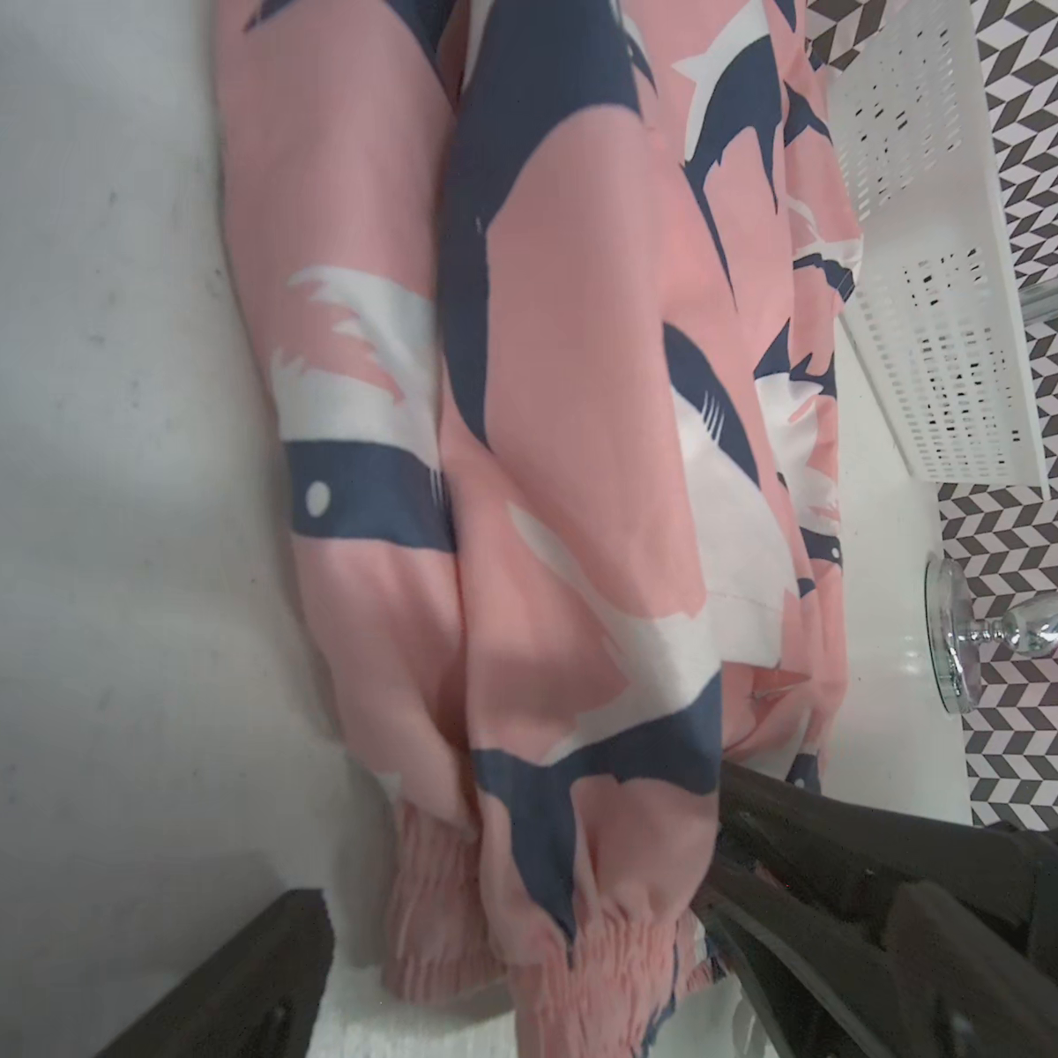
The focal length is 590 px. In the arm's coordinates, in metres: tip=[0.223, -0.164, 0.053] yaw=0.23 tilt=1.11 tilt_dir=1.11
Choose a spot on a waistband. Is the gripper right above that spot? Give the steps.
Waistband: pixel (445, 927)
Going straight down, the gripper lands at: (532, 882)
Offset right in the image: about -0.002 m
Offset up in the image: about -0.009 m
Image right, in the arm's axes = (cos(yaw), sin(yaw)) = (cos(0.23), sin(0.23)) = (0.974, 0.228)
Image up, in the arm's axes = (-sin(yaw), cos(yaw)) = (-0.228, 0.974)
Move = offset right * image right + offset up * image up = -0.002 * (0.974, 0.228) + (-0.009) * (-0.228, 0.974) = (0.000, -0.009) m
New position = tip + move = (0.223, -0.164) + (0.000, -0.009) = (0.223, -0.173) m
Distance to move = sqrt(0.000^2 + (-0.009)^2) = 0.009 m
Lined up (within 0.02 m)? 0.009 < 0.02, so yes
